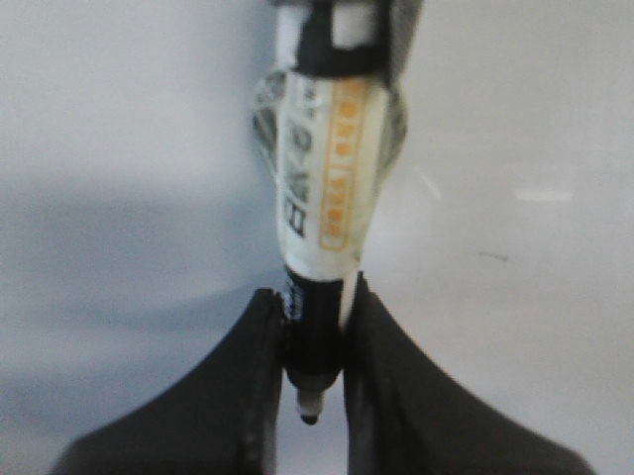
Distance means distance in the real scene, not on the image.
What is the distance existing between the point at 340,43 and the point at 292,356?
0.232ft

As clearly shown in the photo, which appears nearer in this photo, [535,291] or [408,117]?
[408,117]

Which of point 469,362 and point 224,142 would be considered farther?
point 469,362

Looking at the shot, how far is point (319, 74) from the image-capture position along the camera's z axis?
0.226ft

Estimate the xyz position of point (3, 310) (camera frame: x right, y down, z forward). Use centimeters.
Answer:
(-9.1, 2.7, 14.2)

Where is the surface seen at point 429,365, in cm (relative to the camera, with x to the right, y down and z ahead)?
(1.9, 2.5, 8.2)

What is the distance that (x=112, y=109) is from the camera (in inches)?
3.96

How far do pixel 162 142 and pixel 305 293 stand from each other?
0.146ft

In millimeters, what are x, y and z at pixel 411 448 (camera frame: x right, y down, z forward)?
(12, 30, 63)

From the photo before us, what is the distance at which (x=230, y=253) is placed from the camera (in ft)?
0.41

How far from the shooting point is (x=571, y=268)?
0.400ft

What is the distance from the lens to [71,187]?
0.372ft

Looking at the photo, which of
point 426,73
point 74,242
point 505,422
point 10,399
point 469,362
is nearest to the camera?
point 505,422

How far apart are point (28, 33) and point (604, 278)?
5.50 inches

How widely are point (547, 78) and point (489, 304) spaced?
6.2 cm

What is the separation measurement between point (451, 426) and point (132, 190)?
0.08 meters

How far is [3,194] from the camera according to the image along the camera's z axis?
0.380ft

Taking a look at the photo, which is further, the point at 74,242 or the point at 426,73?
the point at 74,242

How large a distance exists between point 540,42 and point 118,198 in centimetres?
9.6

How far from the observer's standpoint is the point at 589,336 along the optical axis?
13.8cm

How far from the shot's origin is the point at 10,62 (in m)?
0.10

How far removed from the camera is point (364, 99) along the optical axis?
0.07 meters

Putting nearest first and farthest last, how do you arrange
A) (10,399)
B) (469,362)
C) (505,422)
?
(505,422), (469,362), (10,399)
